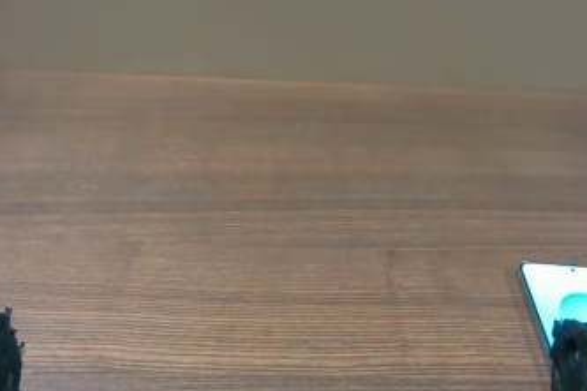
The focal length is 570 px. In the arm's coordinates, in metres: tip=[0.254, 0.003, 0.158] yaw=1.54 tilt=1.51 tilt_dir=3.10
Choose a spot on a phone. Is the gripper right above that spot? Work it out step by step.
Phone: pixel (580, 293)
Going straight down, the gripper lands: below the picture
Error right in the picture ≈ 0.184 m
Error up in the picture ≈ 0.195 m
Picture right, in the arm's axes = (cos(yaw), sin(yaw)) = (cos(1.54), sin(1.54)) = (0.031, 1.000)
Picture up, in the arm's axes = (-sin(yaw), cos(yaw)) = (-1.000, 0.031)
Move = error right × picture right + error up × picture up = 0.184 × (0.031, 1.000) + 0.195 × (-1.000, 0.031) = (-0.189, 0.190) m
Target = tip + move = (0.254, 0.003) + (-0.189, 0.190) = (0.065, 0.193) m
Length of the move = √((-0.189)² + 0.190²) = 0.268 m
Lined up (within 0.02 m)? 0.268 ≥ 0.02, so no
